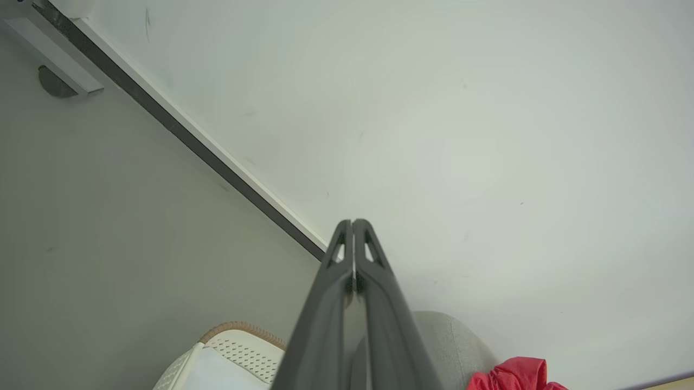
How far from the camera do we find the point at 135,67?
566mm

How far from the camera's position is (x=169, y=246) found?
20.68 inches

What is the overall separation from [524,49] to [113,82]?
892mm

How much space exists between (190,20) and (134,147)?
0.292m

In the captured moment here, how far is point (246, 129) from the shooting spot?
0.636 metres

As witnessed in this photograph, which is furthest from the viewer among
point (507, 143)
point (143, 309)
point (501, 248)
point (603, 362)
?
point (603, 362)

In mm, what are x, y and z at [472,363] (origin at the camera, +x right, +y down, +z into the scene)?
(269, 338, 557)

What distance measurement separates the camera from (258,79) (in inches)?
22.38

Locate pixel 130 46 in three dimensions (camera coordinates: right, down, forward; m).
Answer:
(-0.475, -0.352, 0.545)

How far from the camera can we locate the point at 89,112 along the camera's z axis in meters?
0.510

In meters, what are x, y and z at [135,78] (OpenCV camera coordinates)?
(-0.482, -0.293, 0.570)

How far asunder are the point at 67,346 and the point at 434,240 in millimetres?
799

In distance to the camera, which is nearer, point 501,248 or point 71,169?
point 71,169

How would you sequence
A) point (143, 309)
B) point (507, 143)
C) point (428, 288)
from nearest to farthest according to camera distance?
point (143, 309), point (507, 143), point (428, 288)

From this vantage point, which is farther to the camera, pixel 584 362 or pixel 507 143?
pixel 584 362

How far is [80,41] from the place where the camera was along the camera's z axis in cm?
52.8

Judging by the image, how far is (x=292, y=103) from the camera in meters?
0.593

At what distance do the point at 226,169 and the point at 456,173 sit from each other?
601mm

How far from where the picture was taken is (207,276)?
22.03 inches

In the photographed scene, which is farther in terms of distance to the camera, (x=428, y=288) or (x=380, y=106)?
(x=428, y=288)

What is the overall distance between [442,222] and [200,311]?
2.071ft

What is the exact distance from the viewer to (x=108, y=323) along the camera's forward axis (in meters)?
0.391

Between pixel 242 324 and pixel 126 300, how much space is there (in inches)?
8.52
